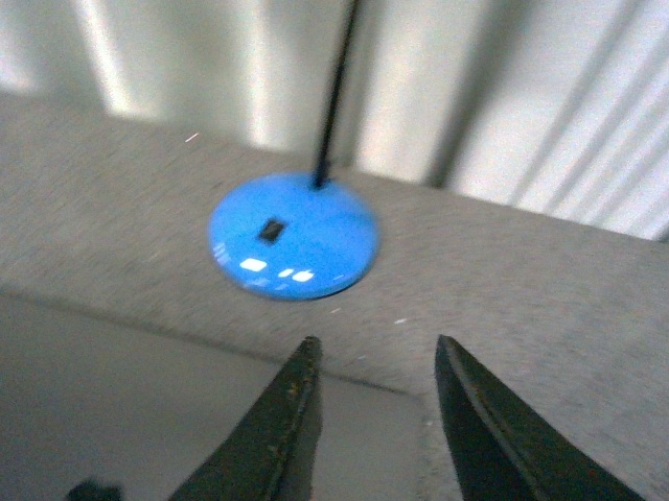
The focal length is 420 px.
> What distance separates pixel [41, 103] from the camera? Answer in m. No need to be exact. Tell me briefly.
In this image, the depth of pixel [41, 103] is roughly 0.45 meters.
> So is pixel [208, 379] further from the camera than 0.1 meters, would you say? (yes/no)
Yes
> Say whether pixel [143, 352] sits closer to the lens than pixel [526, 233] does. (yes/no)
Yes
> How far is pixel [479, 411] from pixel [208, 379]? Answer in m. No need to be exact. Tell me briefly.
The 3D distance between pixel [479, 411] and pixel [208, 379] comes to 0.21 meters.
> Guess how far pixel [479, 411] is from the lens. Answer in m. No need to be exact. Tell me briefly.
The z-distance from the camera to pixel [479, 411] is 0.08 meters.
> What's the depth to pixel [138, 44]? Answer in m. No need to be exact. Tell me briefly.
Measured from the camera, pixel [138, 44] is 0.39 meters away.
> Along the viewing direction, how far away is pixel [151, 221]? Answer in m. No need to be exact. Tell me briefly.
The camera sees pixel [151, 221] at a depth of 0.35 meters.
